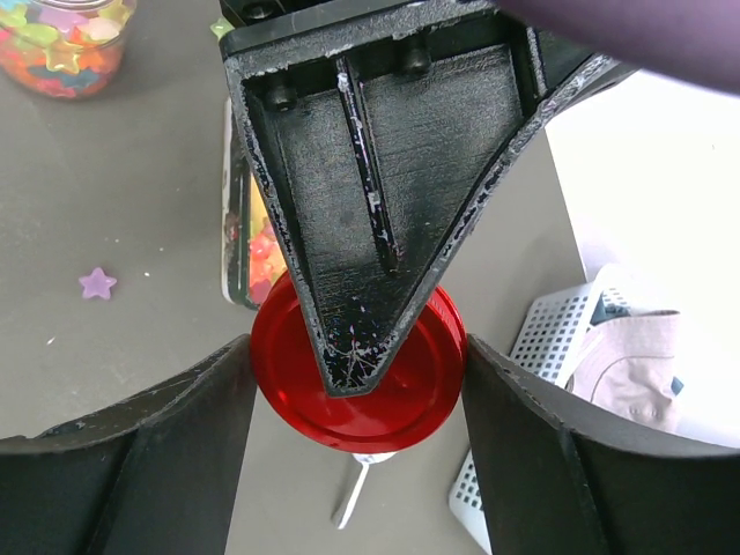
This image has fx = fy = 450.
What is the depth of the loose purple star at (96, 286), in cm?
30.0
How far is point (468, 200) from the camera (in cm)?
10.1
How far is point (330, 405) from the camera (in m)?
0.13
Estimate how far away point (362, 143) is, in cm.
9.9
